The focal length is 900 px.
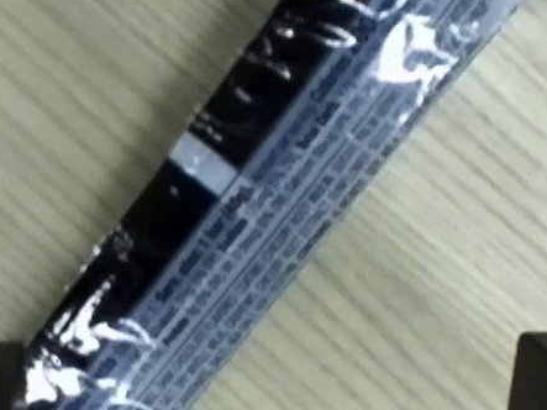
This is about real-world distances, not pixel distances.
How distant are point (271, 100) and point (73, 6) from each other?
45mm

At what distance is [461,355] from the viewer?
21.6 cm

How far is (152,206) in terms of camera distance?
17.8 cm

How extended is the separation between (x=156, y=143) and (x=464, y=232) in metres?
0.07

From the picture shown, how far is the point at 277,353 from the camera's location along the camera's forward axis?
0.21m

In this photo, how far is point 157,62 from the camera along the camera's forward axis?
0.19m

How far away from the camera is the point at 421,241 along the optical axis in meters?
0.21

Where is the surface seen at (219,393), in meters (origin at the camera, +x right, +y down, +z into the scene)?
(-0.013, 0.044, 0.210)

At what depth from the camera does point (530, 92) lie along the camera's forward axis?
0.20m

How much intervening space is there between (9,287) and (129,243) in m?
0.04

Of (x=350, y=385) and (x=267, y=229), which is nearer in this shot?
(x=267, y=229)

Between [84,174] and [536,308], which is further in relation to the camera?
[536,308]

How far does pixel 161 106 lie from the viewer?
0.19 metres

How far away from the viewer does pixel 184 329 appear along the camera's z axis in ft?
0.60

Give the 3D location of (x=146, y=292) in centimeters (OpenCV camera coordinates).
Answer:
(-2.6, 1.8, 18.0)

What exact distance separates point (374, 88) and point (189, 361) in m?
0.07

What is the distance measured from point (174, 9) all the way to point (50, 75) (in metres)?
0.03

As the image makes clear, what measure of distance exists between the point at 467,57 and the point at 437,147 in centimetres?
2.7

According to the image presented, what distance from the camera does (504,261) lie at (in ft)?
0.69

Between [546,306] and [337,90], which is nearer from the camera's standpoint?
[337,90]

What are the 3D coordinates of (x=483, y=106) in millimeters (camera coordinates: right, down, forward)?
(42, -20, 201)
